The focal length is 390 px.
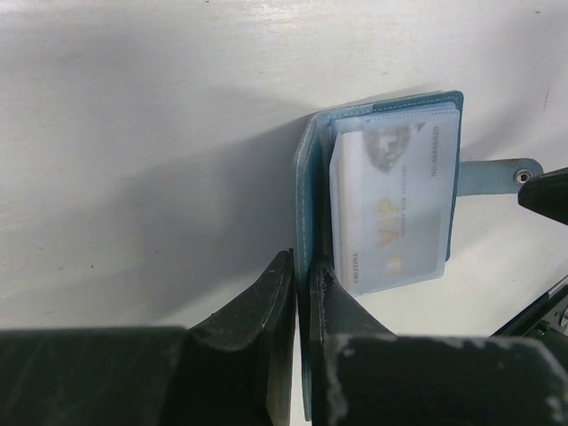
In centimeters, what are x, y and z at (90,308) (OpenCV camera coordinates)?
(-6.7, 3.4, 14.1)

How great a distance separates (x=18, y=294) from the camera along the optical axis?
12.8cm

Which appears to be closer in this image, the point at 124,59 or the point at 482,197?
the point at 124,59

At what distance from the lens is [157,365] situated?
0.109 feet

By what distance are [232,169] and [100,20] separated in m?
0.063

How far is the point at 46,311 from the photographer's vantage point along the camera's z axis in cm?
13.4

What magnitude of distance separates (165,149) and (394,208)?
0.327 feet

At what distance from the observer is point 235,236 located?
0.164 m

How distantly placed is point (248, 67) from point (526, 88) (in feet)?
0.696

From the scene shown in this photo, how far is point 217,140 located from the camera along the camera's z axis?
0.483ft

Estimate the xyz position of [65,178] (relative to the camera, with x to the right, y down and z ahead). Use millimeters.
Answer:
(-67, -11, 125)

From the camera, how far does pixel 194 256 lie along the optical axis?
156 mm

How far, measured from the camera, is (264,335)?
2.86 inches

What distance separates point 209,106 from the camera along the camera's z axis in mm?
141

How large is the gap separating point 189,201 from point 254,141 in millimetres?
34

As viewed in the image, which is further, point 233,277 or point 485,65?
point 485,65

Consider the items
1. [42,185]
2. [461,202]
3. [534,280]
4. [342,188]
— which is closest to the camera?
[42,185]
